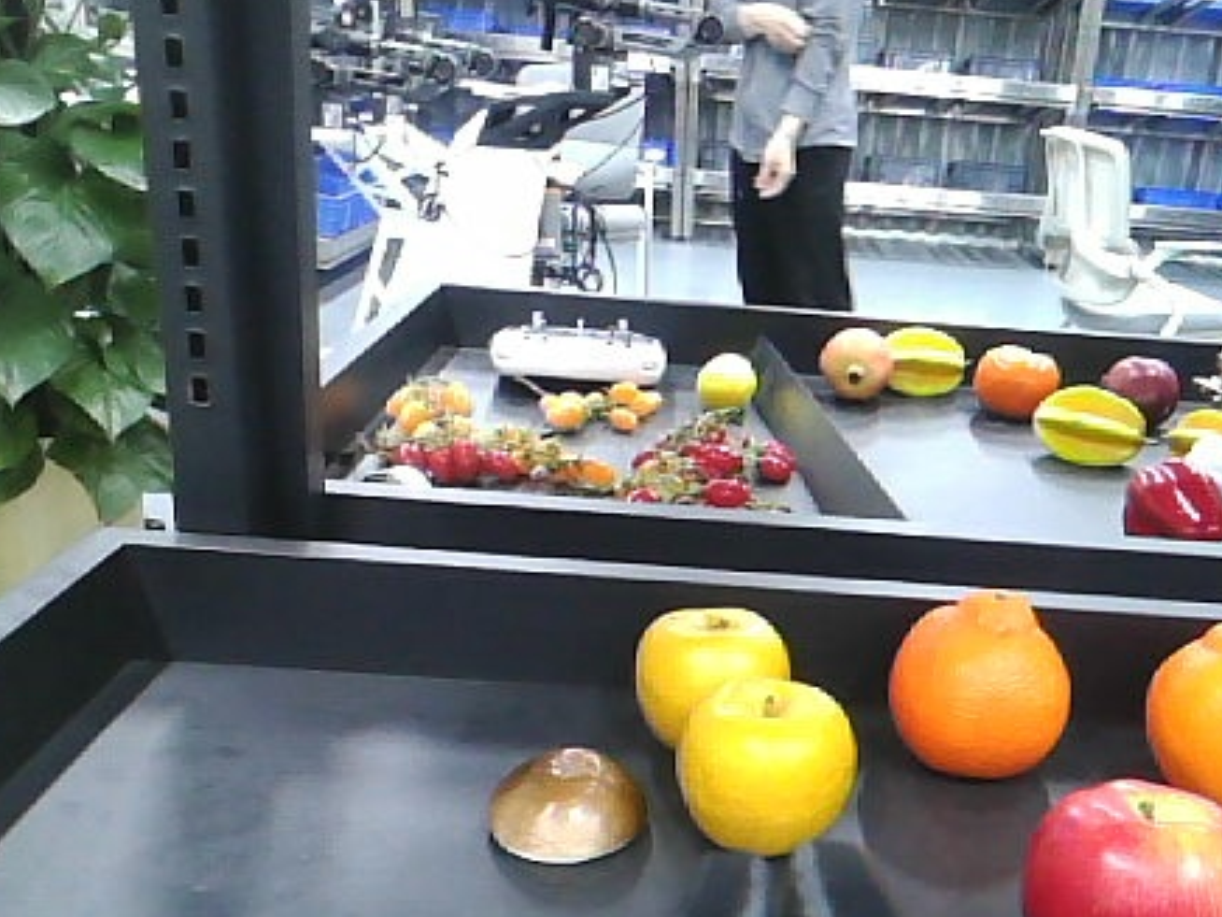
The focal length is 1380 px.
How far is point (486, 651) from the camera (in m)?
0.794
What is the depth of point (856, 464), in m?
1.137
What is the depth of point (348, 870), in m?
0.604
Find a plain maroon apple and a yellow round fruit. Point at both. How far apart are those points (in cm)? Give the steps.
Plain maroon apple: at (1144, 879), depth ≈ 53.1 cm
Yellow round fruit: at (766, 752), depth ≈ 62.4 cm
Offset in the image plane ≈ 15.0 cm
Depth offset = 62.4 - 53.1 = 9.3 cm
Straight-line distance = √(offset in the image plane² + depth offset²) = √(15.0² + 9.3²) = 17.6 cm
